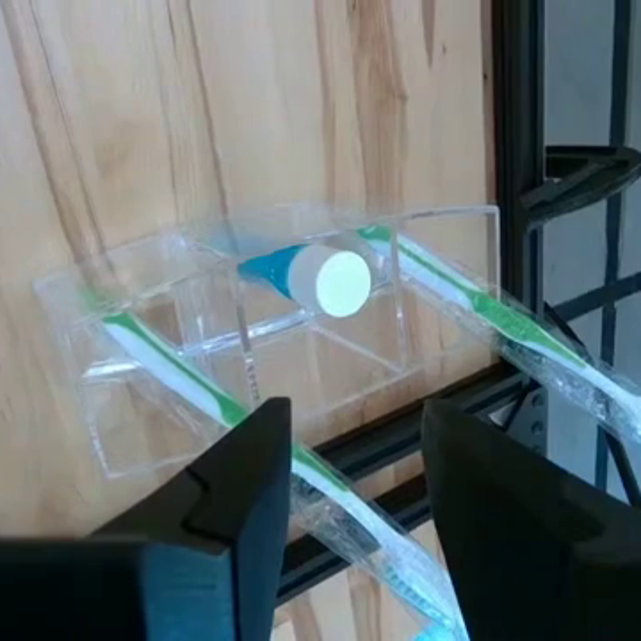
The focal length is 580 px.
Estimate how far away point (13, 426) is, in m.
0.245
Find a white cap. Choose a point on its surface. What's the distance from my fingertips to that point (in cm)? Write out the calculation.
Where the fingertips would meet: pixel (359, 422), depth ≈ 10.9 cm
White cap: pixel (328, 276), depth ≈ 19.3 cm
Forward = object depth - fingertip depth = 19.3 - 10.9 = 8.4 cm
Right of the fingertips ≈ -0.2 cm
Down from the fingertips ≈ -3.4 cm
Straight-line distance = √(forward² + right² + down²) = √(8.4² + (-0.2)² + (-3.4)²) = 9.1 cm
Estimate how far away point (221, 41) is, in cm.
24.9
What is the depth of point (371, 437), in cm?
33.4
